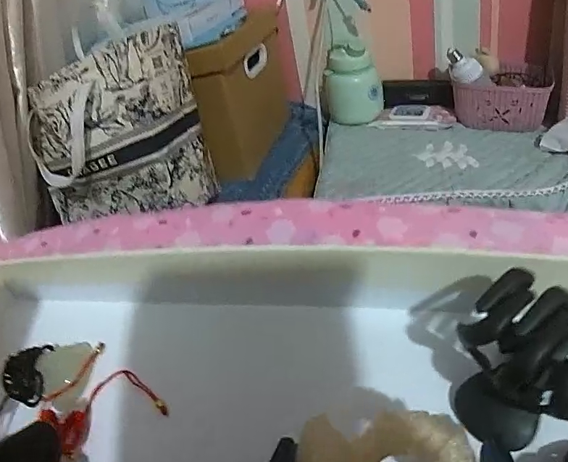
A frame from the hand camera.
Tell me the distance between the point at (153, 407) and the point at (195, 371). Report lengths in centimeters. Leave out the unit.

2.3

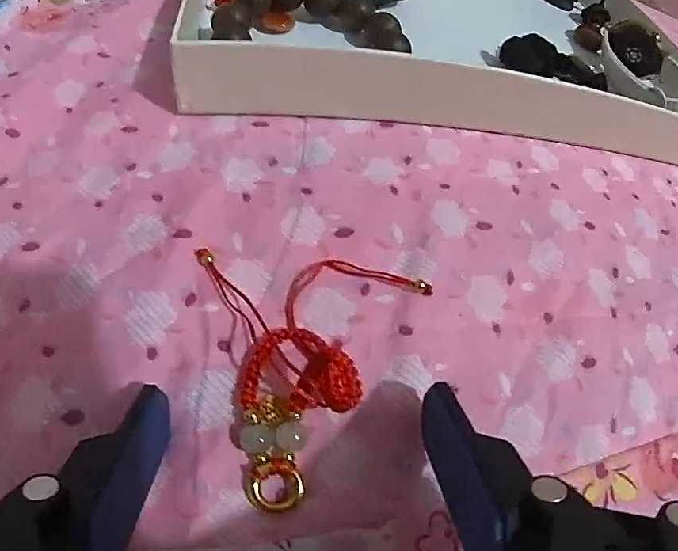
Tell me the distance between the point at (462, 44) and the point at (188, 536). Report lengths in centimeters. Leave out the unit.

26.5

